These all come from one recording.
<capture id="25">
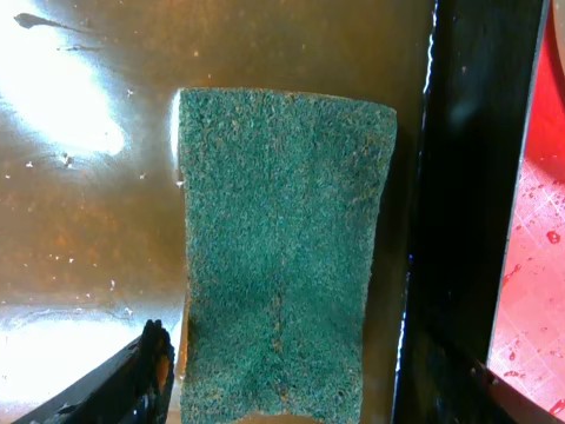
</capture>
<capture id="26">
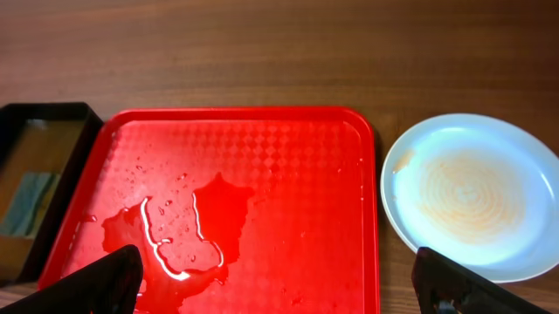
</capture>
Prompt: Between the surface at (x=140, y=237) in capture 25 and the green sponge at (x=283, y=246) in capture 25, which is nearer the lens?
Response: the green sponge at (x=283, y=246) in capture 25

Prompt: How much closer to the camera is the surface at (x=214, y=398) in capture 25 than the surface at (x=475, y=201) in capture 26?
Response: 225 millimetres

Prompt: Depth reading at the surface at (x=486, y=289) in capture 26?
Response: about 65 millimetres

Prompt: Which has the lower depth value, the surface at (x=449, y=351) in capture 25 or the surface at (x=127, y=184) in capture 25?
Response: the surface at (x=449, y=351) in capture 25

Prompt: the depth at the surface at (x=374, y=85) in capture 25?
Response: about 116 millimetres

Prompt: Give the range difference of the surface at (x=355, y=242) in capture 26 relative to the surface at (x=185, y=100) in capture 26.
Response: about -144 millimetres

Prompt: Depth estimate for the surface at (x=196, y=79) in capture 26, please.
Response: about 486 millimetres

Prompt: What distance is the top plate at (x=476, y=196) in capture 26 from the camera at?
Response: about 323 millimetres

